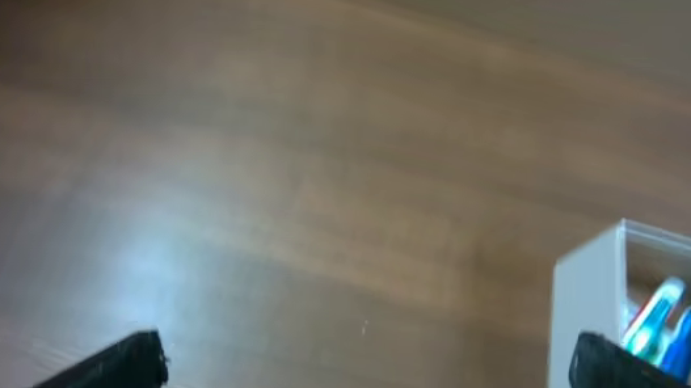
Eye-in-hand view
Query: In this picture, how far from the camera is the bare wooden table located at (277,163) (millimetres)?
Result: The depth is 455 mm.
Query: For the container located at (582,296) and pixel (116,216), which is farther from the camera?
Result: Pixel (116,216) lies farther out.
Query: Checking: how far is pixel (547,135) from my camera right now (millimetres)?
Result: 507 mm.
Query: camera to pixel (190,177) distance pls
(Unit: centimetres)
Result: Close to 43.8 cm.
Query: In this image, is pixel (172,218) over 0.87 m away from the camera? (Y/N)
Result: N
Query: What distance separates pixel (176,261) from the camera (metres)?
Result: Estimated at 0.395 m.
